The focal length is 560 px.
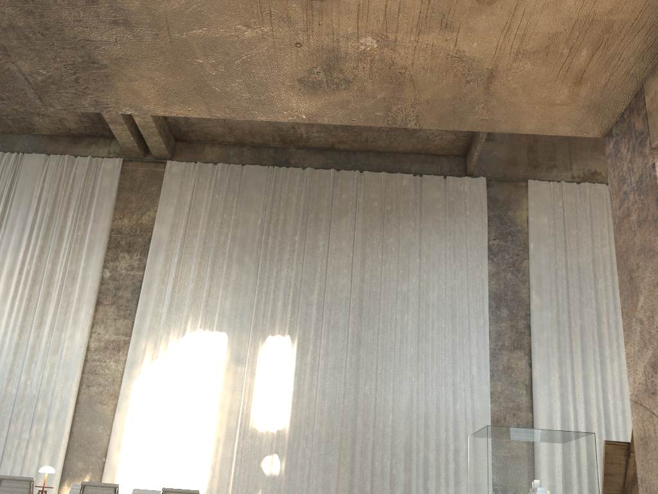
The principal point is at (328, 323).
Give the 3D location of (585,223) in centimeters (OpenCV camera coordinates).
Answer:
(586, -228, 1292)

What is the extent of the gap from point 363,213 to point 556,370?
549 centimetres

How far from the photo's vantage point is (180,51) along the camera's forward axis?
3.94m

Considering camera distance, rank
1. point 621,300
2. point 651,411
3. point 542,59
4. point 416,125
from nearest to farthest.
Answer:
point 651,411
point 542,59
point 621,300
point 416,125

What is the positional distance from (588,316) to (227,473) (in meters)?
8.30

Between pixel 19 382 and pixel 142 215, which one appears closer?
pixel 19 382

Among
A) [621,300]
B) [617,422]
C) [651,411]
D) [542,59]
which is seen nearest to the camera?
[651,411]

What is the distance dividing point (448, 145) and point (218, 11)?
1069 cm

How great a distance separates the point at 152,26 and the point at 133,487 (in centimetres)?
949

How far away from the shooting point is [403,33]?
366cm

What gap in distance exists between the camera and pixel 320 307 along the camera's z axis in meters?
12.4

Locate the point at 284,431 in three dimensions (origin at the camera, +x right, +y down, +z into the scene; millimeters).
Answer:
(-906, 2230, 11620)

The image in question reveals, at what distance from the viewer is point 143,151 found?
545 inches

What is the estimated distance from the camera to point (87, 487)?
6.29 m

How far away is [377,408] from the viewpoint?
1165 cm

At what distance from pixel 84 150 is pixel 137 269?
3.64m

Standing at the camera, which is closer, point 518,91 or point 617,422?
point 518,91

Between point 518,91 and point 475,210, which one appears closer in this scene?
point 518,91

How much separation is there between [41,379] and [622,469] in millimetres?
11432

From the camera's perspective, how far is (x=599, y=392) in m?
11.7

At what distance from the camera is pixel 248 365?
12.0 metres

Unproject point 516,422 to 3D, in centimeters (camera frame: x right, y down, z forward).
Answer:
(388, 205, 1170)

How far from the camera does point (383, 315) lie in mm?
12316
